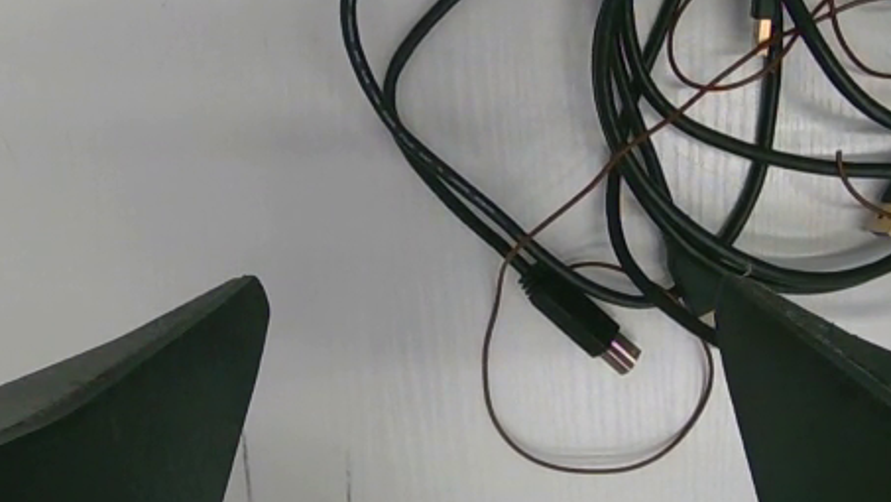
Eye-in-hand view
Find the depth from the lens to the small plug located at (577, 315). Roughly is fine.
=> That's 29 centimeters.
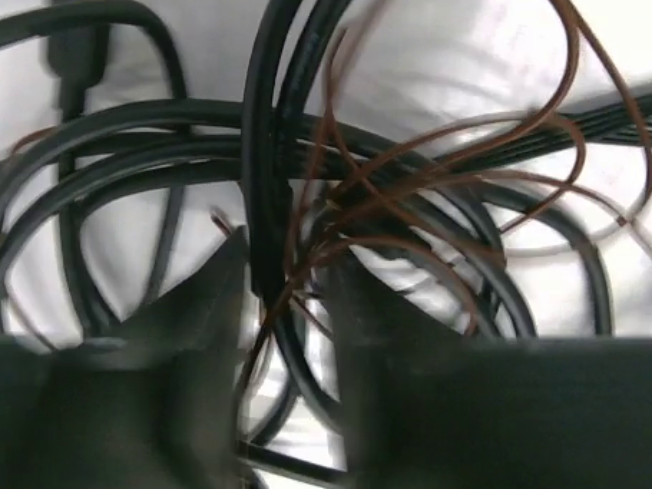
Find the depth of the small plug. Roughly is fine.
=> That's 13 centimeters.
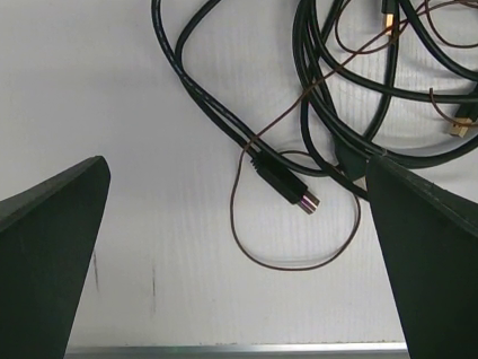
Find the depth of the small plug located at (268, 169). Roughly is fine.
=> That's 29 centimeters.
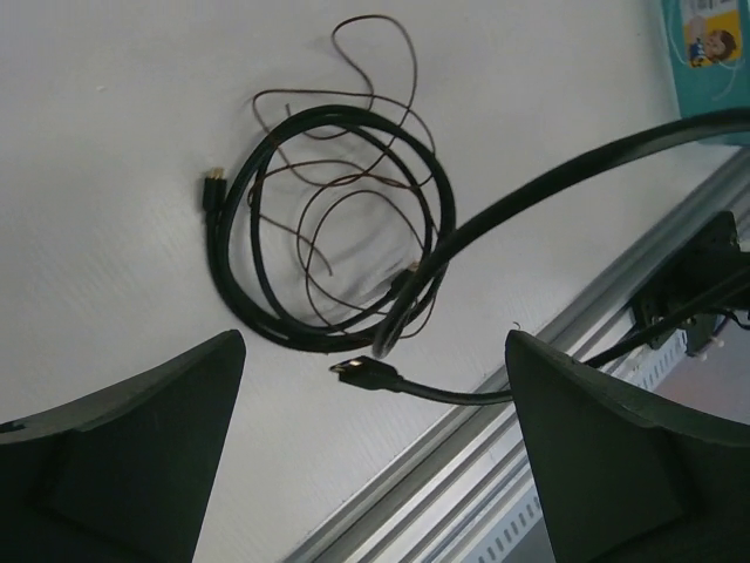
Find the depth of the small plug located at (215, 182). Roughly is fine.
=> That's 27 centimeters.
